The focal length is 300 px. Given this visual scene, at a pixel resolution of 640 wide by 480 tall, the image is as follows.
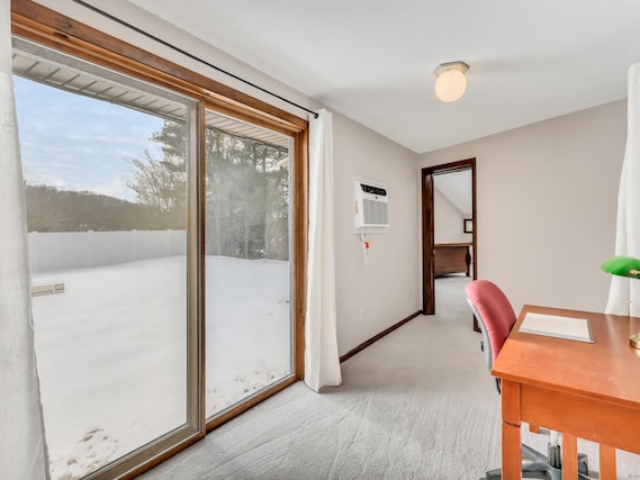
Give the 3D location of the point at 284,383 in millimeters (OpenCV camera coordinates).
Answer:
(-280, 1128, 2359)

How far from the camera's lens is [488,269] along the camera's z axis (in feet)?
11.5

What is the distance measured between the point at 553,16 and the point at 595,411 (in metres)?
1.88

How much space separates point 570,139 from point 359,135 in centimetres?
207

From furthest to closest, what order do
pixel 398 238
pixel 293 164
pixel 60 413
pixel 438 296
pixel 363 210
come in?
pixel 438 296 > pixel 398 238 > pixel 363 210 > pixel 293 164 > pixel 60 413

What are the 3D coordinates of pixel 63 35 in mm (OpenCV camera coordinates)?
(-1060, -847, 1269)

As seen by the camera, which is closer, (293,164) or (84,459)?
(84,459)

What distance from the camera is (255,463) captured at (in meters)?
1.60

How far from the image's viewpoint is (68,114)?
54.5 inches

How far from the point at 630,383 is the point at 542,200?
8.97 feet

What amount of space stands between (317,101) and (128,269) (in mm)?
1936

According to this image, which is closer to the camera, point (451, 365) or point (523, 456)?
point (523, 456)

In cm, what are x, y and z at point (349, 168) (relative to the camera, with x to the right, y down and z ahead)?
(29, -71, 296)

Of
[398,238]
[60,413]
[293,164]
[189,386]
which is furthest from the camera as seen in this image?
[398,238]

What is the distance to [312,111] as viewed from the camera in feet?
7.76

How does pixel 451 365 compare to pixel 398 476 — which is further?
pixel 451 365

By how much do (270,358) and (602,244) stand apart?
3174 mm

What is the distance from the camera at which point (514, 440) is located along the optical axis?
1.01 metres

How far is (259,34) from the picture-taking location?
5.66 ft

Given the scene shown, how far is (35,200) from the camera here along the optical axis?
130 centimetres

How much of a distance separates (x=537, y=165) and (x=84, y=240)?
12.7 feet

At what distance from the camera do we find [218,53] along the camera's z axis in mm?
1841

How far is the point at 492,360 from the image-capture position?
147 centimetres
